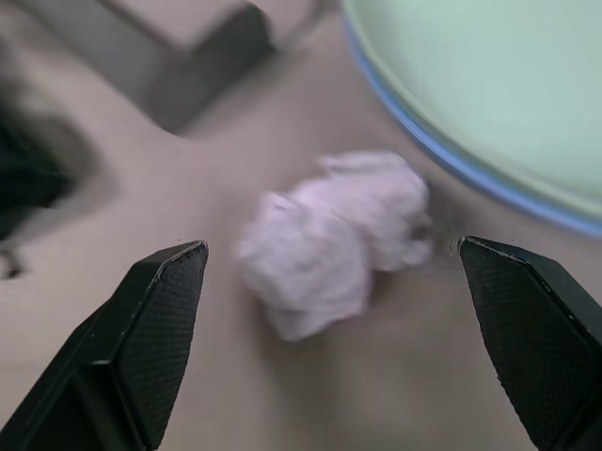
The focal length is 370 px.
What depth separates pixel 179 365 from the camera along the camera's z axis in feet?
0.260

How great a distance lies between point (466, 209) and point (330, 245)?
47mm

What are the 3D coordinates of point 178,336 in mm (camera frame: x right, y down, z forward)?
(-25, 24, 79)

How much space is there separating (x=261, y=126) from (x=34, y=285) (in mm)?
97

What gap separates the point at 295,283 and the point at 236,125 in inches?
2.85

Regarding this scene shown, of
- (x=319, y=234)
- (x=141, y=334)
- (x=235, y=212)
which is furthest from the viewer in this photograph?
(x=235, y=212)

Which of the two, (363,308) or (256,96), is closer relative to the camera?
(363,308)

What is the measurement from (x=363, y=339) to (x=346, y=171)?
0.048m

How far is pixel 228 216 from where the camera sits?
12.4 centimetres

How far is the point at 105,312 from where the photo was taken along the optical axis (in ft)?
0.207

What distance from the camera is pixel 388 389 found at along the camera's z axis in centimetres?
9.7

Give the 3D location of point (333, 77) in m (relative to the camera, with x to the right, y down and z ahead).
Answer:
(0.014, -0.056, 0.141)

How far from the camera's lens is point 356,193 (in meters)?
0.103

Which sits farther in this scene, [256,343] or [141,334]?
[256,343]

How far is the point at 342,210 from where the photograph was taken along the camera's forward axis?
100mm

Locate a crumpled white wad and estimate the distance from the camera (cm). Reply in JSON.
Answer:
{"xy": [324, 239], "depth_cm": 9.6}

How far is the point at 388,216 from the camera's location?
10.0cm

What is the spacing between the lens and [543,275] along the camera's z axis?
0.230 ft
